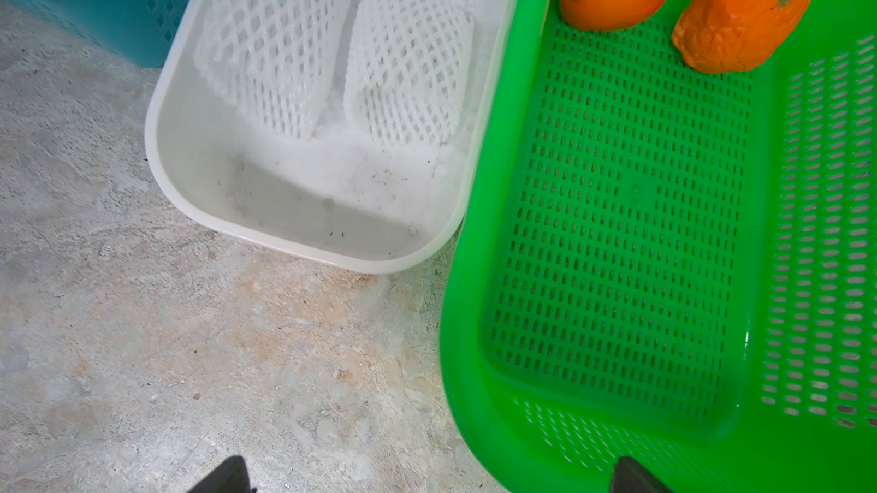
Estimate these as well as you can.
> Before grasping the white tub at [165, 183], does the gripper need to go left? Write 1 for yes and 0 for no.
1
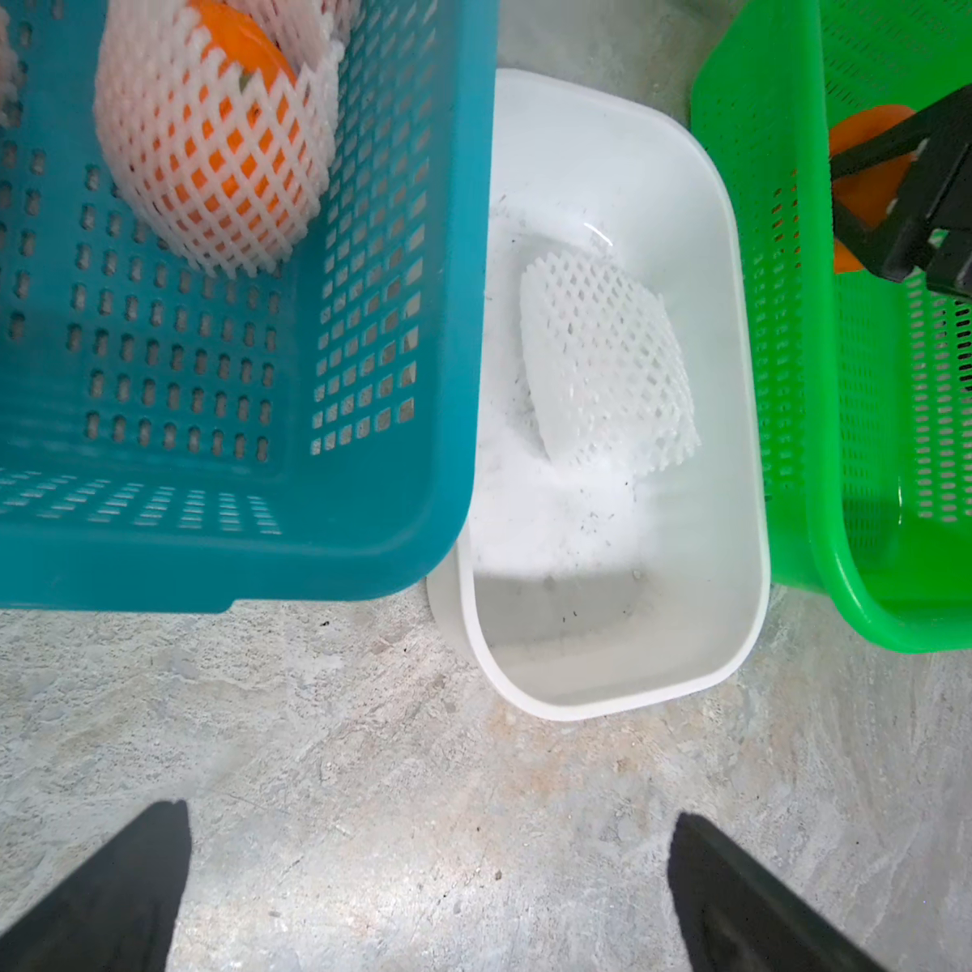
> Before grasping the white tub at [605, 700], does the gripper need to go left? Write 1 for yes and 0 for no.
0
